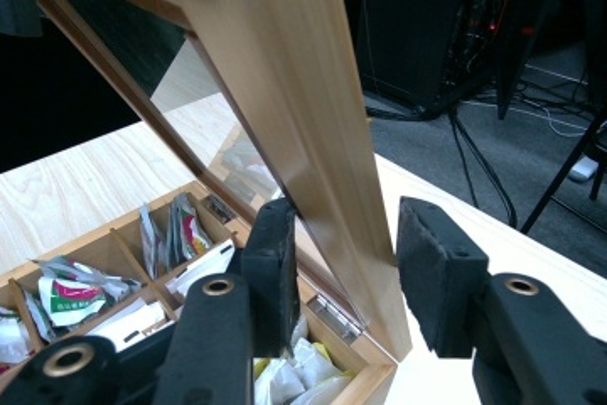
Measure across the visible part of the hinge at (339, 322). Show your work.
Physical size ≈ 3.8 cm
Edge pixels: (312, 298), (356, 338)
Apparent size = √((356 - 312)² + (338 - 298)²) = 59 px
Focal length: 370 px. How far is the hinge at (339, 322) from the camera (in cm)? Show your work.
Distance = focal length · physical size / apparent size = 370 · 3.8 / 59 = 23.8 cm
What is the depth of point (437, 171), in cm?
146.6
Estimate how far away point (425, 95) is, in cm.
166.4
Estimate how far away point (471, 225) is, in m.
0.393
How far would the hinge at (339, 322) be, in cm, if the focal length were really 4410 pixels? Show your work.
Distance = focal length · physical size / apparent size = 4410 · 3.8 / 59 = 284.0 cm
